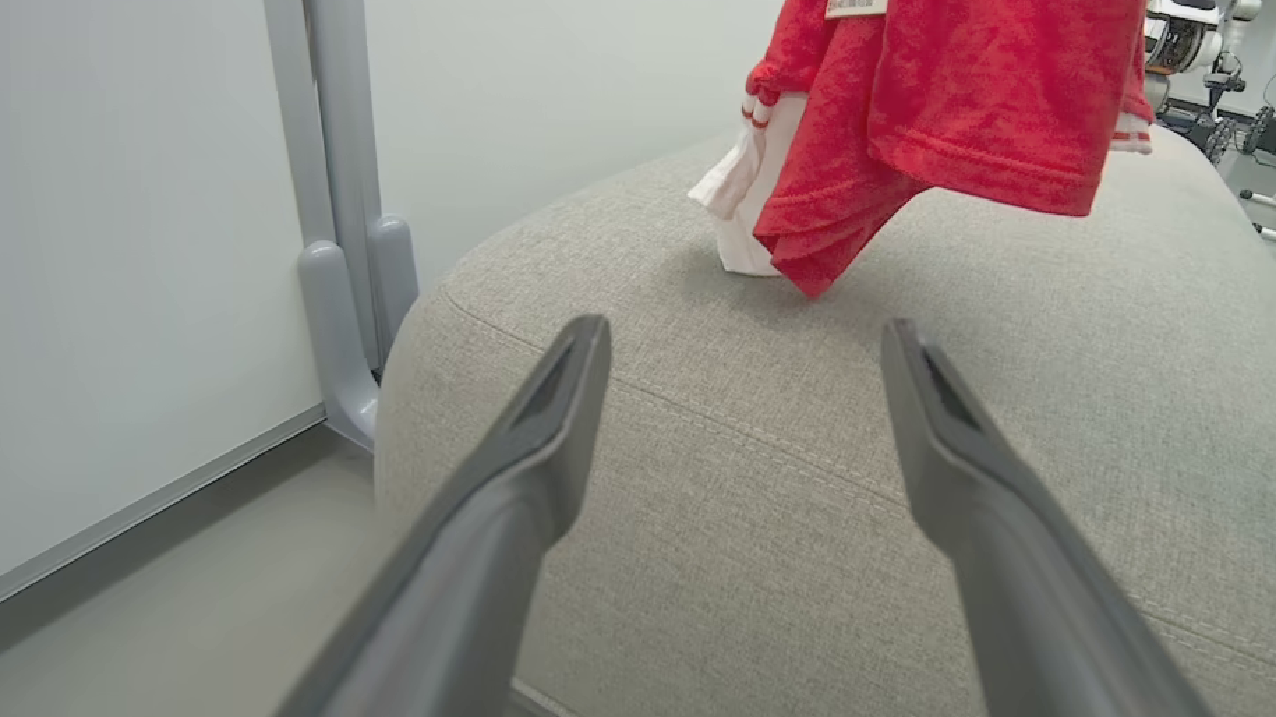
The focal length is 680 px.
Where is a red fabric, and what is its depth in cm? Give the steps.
Location: (968, 85)
Endpoints: (763, 59), (1141, 59)
Size in pixels = 1141 − 763 = 378 px
Real size ≈ 14.5 cm
Distance from the camera = focal length × real size ÷ size in pixels = 680 × 14.5 ÷ 378 = 26.1 cm
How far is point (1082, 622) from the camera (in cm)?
6.1
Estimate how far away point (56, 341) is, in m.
0.426
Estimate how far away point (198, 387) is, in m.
0.526
